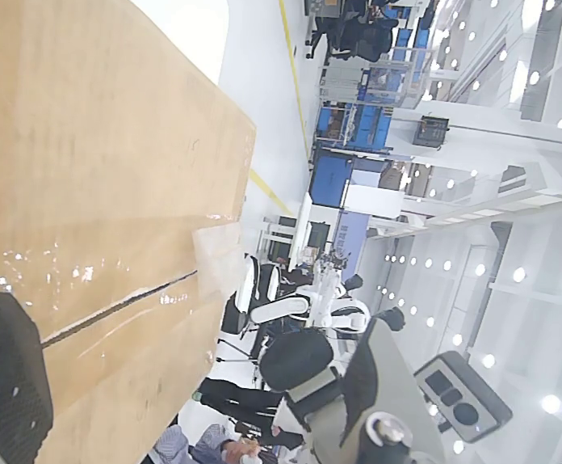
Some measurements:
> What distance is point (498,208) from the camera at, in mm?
7417
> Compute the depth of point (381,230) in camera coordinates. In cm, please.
865.0
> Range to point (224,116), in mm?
264
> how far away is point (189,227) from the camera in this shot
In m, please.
0.238
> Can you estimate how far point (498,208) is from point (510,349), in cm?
231.3
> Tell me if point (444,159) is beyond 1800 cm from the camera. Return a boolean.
False
